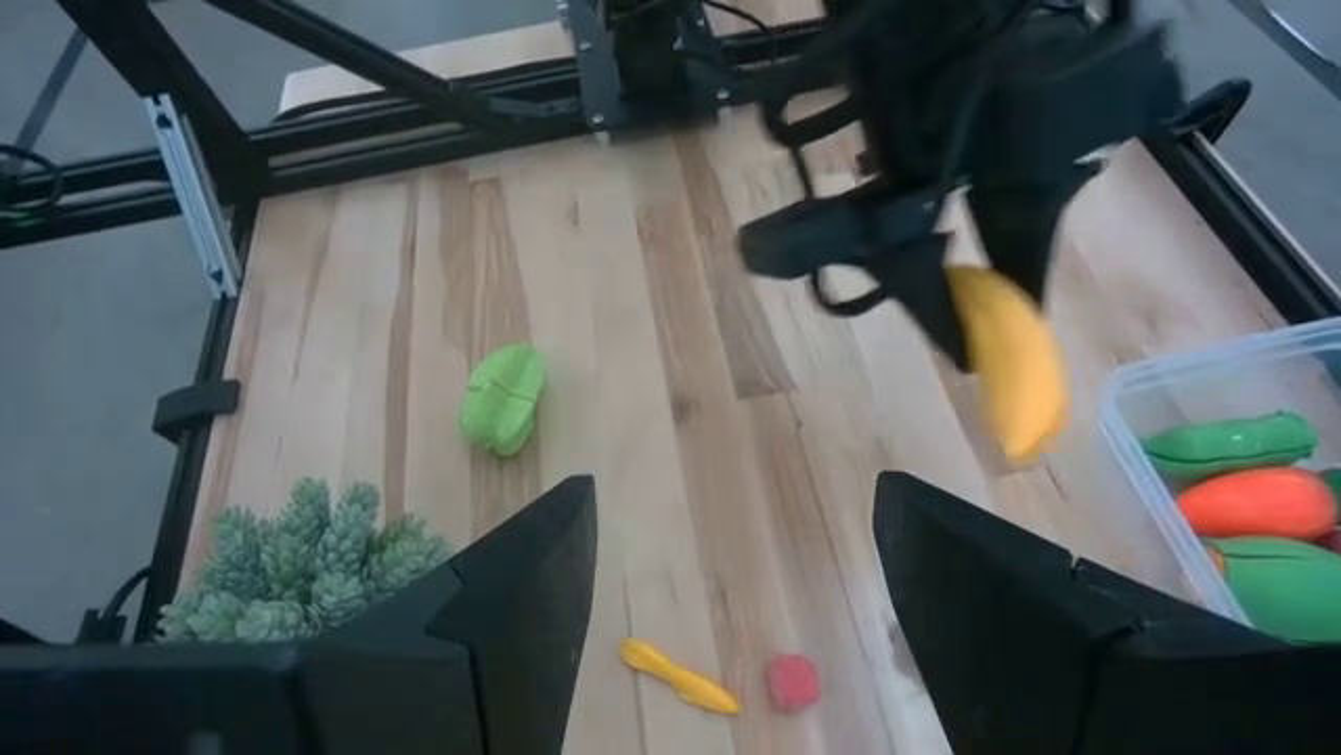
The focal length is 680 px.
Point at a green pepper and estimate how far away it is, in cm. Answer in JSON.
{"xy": [1222, 447], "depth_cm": 36.9}
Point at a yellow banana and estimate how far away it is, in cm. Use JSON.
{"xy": [696, 688], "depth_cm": 35.3}
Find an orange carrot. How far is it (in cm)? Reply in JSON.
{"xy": [1272, 502], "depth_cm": 34.4}
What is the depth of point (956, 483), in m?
0.404
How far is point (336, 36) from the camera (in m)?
0.492
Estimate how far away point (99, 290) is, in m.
0.558
